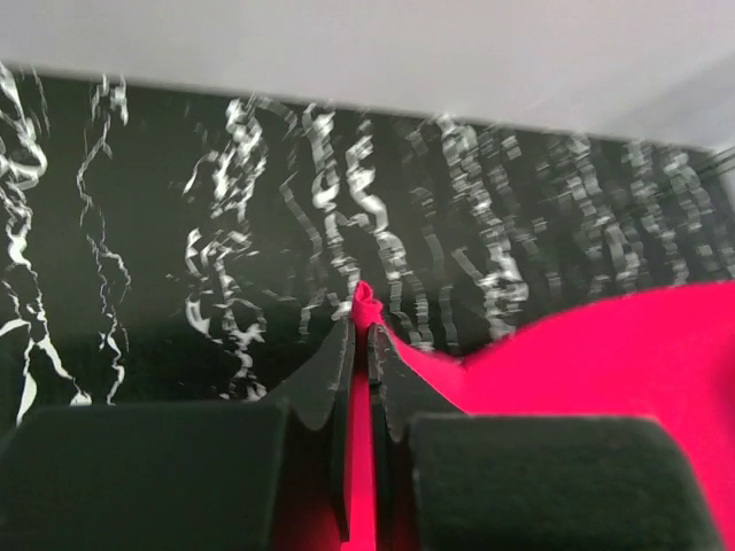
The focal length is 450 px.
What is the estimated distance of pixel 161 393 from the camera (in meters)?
0.289

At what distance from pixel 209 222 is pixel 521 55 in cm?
32.4

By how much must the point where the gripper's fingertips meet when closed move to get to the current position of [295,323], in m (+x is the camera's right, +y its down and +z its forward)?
(-0.055, 0.014, 0.196)

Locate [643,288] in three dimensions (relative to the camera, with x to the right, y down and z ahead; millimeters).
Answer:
(349, 11, 564)

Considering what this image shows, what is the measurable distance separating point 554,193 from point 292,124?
0.328 m

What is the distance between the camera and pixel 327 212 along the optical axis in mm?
389

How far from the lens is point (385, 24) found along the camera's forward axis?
34.5cm

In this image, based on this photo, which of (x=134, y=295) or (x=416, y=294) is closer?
(x=134, y=295)

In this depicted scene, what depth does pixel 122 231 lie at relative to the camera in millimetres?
310

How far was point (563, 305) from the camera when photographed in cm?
48.7

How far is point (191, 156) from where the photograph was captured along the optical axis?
34.9 cm

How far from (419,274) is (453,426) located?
14.74 inches

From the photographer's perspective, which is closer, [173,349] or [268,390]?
[268,390]

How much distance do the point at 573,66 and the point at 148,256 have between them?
43.7 cm

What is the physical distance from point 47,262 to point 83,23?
0.159m

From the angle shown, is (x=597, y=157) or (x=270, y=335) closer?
(x=270, y=335)

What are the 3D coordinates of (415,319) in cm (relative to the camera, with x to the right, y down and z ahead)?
(4.0, 3.5, 39.5)

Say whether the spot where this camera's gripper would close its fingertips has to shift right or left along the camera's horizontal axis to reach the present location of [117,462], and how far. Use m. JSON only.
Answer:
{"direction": "left", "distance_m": 0.016}

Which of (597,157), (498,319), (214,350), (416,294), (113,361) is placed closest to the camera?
(113,361)

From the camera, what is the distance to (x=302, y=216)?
37.8 cm

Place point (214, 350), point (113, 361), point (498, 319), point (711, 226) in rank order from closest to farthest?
point (113, 361) → point (214, 350) → point (498, 319) → point (711, 226)

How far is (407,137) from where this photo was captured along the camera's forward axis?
46.1 cm

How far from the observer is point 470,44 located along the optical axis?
0.388 meters

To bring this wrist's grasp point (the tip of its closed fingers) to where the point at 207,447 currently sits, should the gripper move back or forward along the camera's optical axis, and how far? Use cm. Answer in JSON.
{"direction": "back", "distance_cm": 11.0}

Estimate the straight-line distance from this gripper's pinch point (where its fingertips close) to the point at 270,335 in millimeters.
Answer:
199

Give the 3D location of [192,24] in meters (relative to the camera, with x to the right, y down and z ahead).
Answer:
(-0.124, -0.178, 0.309)

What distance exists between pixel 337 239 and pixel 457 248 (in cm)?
12.9
